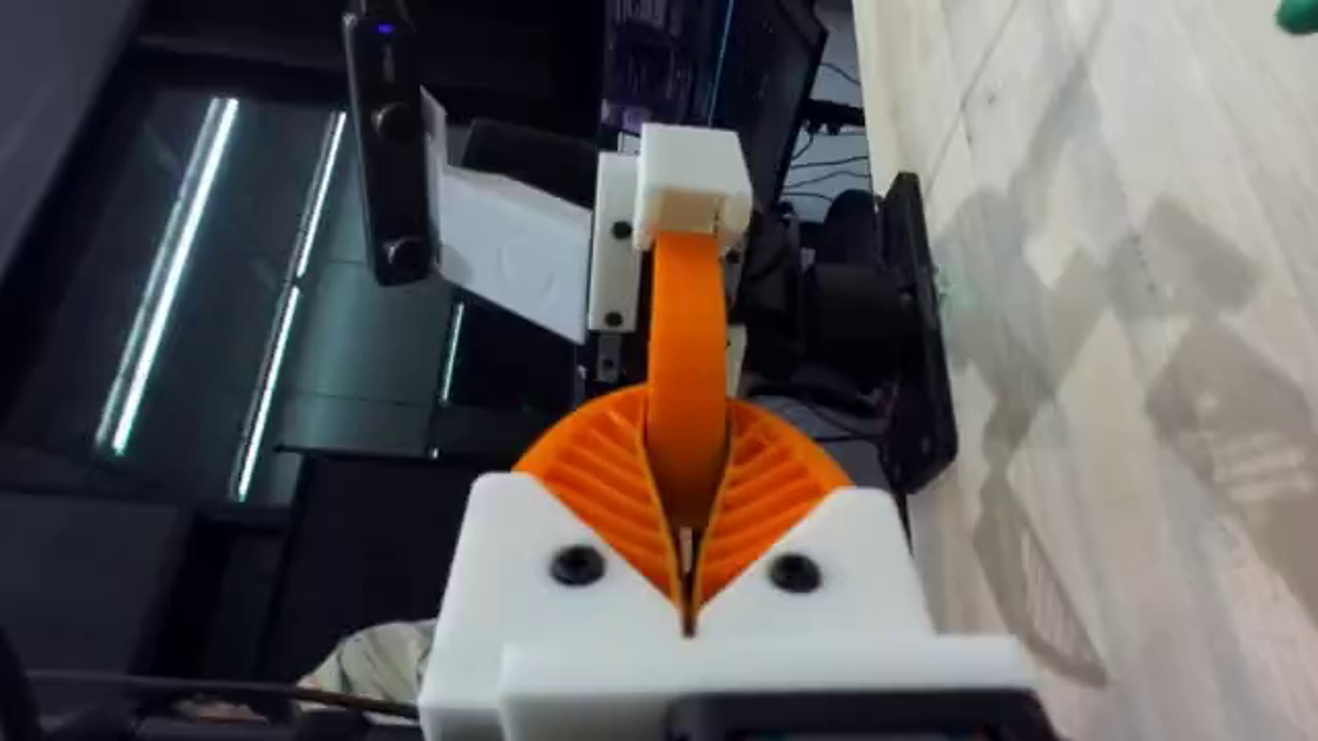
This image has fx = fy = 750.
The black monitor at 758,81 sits 103.4 centimeters from the camera.
